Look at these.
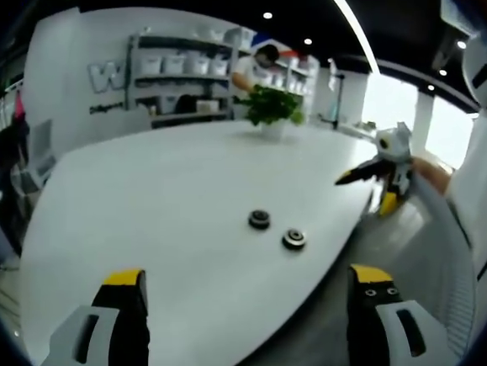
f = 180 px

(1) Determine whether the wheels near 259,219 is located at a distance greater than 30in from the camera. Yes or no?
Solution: No.
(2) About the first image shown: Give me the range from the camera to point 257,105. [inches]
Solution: Point 257,105 sits 34.7in from the camera.
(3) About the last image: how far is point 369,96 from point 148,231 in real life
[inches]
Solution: distance from point 148,231 to point 369,96 is roughly 219.4in
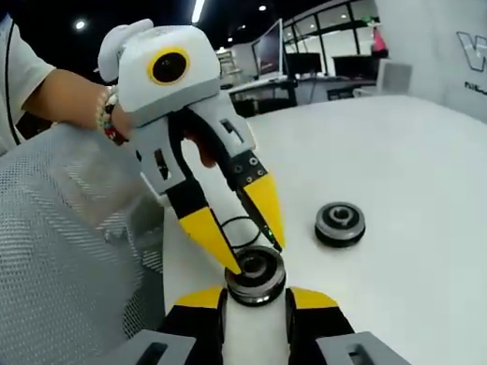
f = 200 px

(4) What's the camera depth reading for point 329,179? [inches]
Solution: The distance between the lens and point 329,179 is 8.8in.
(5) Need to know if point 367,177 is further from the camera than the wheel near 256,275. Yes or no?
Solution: Yes.
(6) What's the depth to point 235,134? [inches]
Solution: Point 235,134 is at a depth of 5.6in.
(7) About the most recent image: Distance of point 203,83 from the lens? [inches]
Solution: Point 203,83 lies at roughly 5.0in from the camera.
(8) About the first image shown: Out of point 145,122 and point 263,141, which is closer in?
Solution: Between point 145,122 and point 263,141, the one closer to the camera is point 263,141.
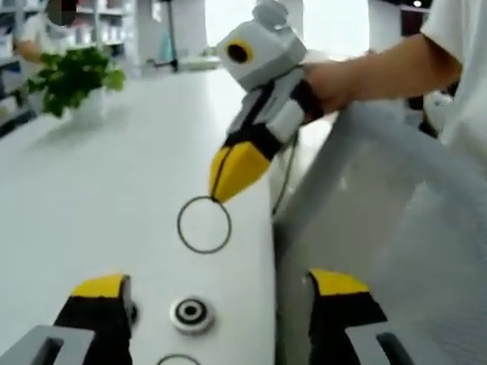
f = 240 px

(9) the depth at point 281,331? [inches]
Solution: Relative to the camera, point 281,331 sits at a depth of 8.6in.
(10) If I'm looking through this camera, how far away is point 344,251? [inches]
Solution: Measured from the camera, point 344,251 is 8.5in away.
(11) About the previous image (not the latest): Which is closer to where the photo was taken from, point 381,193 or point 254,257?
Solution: Of point 381,193 and point 254,257, the camera is closer to point 254,257.
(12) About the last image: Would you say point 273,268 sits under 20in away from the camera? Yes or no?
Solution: Yes.
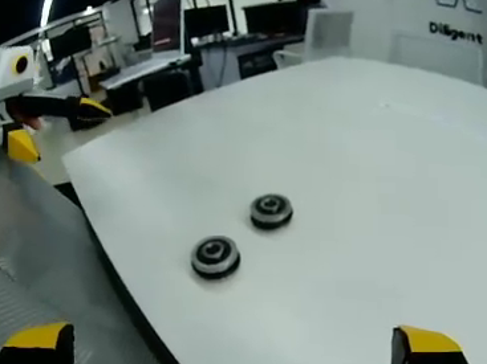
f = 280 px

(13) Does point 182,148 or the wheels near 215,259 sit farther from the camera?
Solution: From the camera's viewpoint, the farther of point 182,148 and the wheels near 215,259 is point 182,148.
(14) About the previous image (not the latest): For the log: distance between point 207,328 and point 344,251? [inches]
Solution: Taking depth into account, point 207,328 and point 344,251 are 6.0in apart.
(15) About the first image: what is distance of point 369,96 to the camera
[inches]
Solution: Point 369,96 has a depth from the camera of 143.8in.
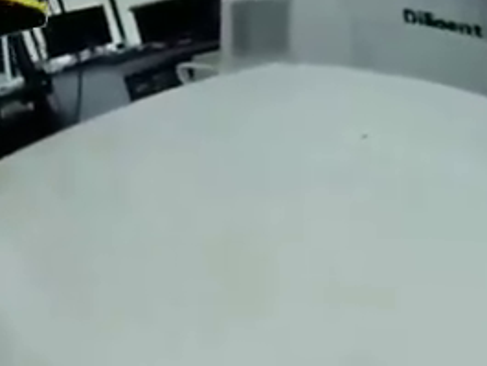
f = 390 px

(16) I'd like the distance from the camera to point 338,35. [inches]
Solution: The distance from the camera to point 338,35 is 75.8in.
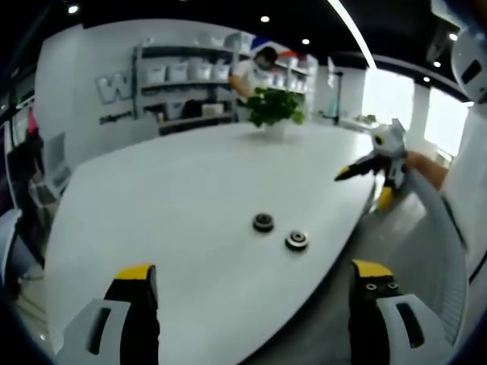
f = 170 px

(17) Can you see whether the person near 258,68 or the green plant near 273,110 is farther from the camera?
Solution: Between the person near 258,68 and the green plant near 273,110, the one lying at greater depth is the person.
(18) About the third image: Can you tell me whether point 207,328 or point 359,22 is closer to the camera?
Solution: For point 207,328 versus point 359,22, closer to the camera is point 207,328.
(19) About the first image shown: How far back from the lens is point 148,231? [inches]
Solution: The image puts point 148,231 at a depth of 11.3in.
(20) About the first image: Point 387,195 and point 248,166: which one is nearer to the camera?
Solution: Comparing point 387,195 with point 248,166, the nearer to the camera is point 387,195.
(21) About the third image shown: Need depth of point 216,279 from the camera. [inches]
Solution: The distance from the camera to point 216,279 is 9.9in.
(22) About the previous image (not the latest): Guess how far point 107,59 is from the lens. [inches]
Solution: The camera is separated from point 107,59 by 81.8in.
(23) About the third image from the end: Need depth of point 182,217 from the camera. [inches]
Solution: Point 182,217 sits 12.3in from the camera.
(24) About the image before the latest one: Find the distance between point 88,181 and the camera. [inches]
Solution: Measured from the camera, point 88,181 is 15.6in away.
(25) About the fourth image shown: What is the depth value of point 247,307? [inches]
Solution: Point 247,307 appears at a camera distance of 8.1in.
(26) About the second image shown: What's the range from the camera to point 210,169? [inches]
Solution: The estimated depth of point 210,169 from the camera is 12.8in.
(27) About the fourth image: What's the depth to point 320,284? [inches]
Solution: The distance from the camera to point 320,284 is 8.4in.
